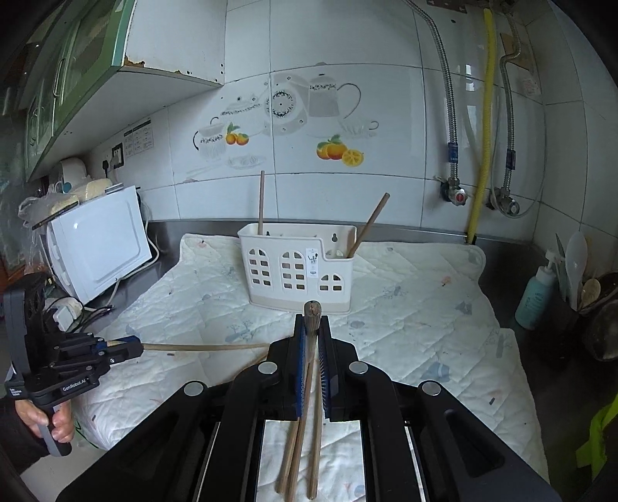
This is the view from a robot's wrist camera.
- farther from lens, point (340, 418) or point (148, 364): point (148, 364)
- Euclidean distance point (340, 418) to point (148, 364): 36.8 centimeters
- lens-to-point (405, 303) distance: 42.3 centimeters
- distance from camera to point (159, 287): 50.2 centimeters
